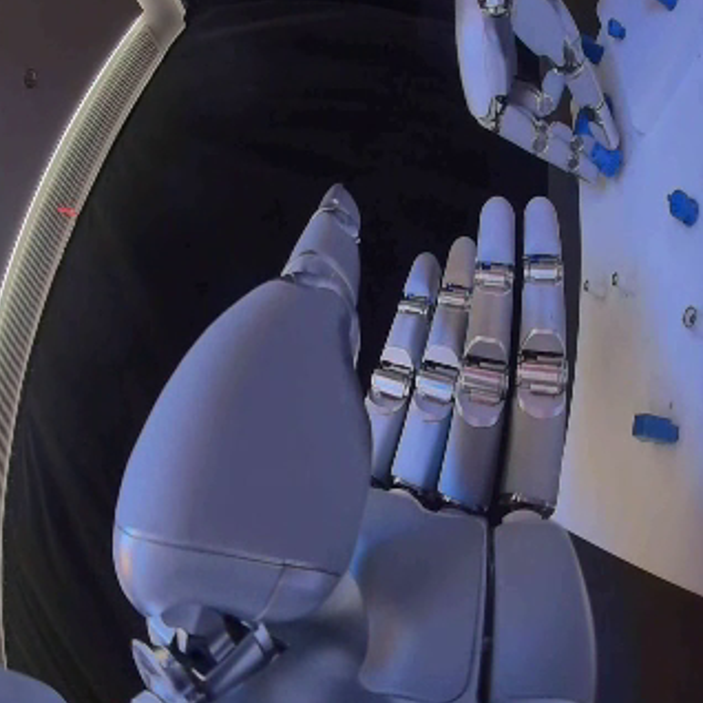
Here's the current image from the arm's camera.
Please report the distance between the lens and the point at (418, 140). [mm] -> approximately 623 millimetres
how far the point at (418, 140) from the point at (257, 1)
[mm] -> approximately 914 millimetres
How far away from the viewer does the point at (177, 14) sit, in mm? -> approximately 833 millimetres
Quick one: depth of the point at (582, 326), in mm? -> approximately 225 millimetres
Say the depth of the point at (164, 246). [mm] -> approximately 676 millimetres
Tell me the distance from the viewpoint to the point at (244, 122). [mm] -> approximately 708 millimetres
